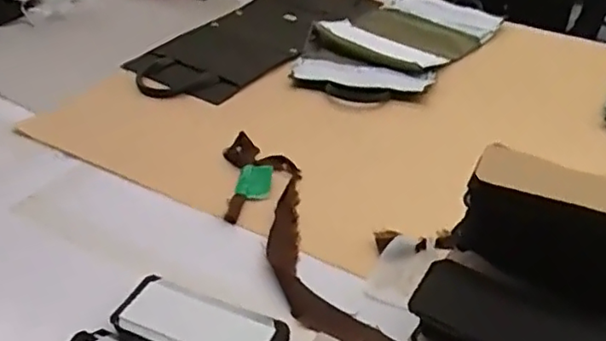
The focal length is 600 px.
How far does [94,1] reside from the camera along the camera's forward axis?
122.4cm

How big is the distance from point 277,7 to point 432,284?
2.575 feet

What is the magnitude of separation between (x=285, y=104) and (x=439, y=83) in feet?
0.825

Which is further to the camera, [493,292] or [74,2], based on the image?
[74,2]

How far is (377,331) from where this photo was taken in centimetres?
60.2

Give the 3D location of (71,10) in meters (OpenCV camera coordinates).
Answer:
(-0.453, -0.312, 1.209)

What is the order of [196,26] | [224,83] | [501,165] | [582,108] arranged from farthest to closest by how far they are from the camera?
[196,26]
[224,83]
[582,108]
[501,165]

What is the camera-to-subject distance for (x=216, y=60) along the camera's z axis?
113.3cm

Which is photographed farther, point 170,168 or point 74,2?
point 74,2

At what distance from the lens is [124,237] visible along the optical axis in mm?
677

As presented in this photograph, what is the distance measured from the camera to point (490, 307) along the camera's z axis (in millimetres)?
556

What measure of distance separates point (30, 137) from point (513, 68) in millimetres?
755

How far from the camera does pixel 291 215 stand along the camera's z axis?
0.736 m

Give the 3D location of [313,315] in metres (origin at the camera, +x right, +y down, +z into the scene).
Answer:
(0.011, 0.150, 0.617)

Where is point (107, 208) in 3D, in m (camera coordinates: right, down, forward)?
(-0.232, 0.045, 0.725)

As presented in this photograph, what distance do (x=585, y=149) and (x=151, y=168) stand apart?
0.643 m

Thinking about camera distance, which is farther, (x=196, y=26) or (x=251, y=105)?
(x=196, y=26)

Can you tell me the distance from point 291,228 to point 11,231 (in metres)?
0.326

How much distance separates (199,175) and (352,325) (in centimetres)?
44.1

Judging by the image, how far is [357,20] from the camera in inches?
46.62

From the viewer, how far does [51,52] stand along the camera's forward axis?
1.154 m

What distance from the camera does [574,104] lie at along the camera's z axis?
35.53 inches

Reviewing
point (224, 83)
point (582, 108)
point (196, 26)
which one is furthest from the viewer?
point (196, 26)
